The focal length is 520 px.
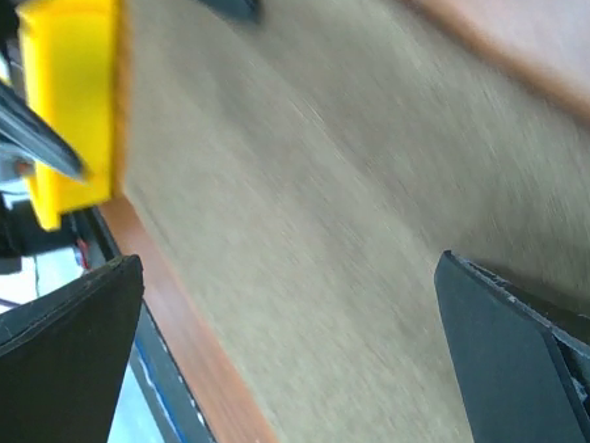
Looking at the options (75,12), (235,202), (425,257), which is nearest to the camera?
(425,257)

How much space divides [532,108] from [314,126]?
0.294ft

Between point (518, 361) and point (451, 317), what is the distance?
41mm

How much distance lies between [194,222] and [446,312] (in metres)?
0.205

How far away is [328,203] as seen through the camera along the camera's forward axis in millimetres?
203

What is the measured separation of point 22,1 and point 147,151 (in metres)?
0.154

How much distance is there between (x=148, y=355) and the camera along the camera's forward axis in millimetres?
472

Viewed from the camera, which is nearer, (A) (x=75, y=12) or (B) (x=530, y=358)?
(B) (x=530, y=358)

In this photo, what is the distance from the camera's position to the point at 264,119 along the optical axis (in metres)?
0.227

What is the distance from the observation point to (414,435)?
0.193 m

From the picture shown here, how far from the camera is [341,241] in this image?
0.202 metres

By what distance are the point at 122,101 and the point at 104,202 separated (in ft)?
0.479

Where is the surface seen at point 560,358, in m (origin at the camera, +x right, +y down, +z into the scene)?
(0.042, 0.022, 0.082)

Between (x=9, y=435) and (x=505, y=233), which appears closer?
(x=9, y=435)

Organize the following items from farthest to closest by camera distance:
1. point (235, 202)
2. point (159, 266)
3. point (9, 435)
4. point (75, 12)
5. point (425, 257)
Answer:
1. point (159, 266)
2. point (75, 12)
3. point (235, 202)
4. point (425, 257)
5. point (9, 435)

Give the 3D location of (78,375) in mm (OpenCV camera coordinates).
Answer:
(-45, 32, 106)

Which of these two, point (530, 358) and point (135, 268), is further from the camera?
point (135, 268)

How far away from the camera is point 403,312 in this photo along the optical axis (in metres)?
0.183

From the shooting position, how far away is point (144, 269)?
1.418ft

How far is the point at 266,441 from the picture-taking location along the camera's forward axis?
0.310m

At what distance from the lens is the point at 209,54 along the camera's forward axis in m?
0.254

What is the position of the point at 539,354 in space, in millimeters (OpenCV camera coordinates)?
(42, 23, 89)

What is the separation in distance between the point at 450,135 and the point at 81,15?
0.285 metres
